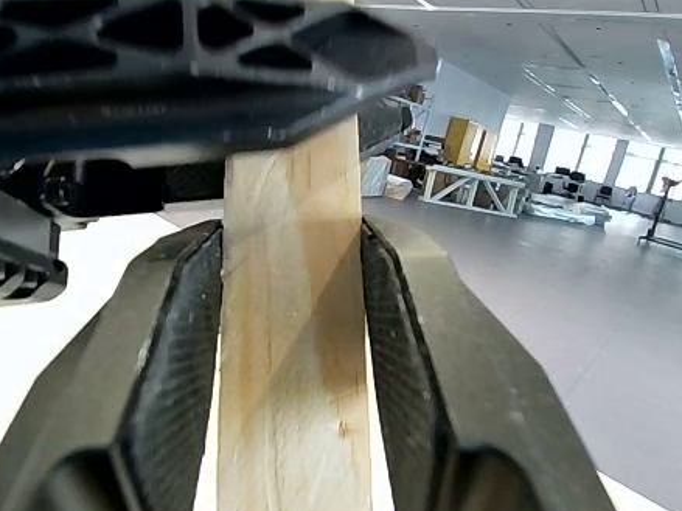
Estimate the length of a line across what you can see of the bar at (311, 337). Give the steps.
Actual size ≈ 2.8 cm
Endpoints: (224, 337), (362, 337)
Apparent size = 362 - 224 = 138 px
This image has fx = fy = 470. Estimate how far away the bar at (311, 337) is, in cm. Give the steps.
Distance = focal length · actual size / apparent size = 470 · 2.8 / 138 = 9.5 cm
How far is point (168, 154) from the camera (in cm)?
7.7
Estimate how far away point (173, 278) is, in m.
0.075
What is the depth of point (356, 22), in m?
0.080
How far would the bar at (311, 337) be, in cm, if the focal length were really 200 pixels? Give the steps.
Distance = focal length · actual size / apparent size = 200 · 2.8 / 138 = 4.1 cm
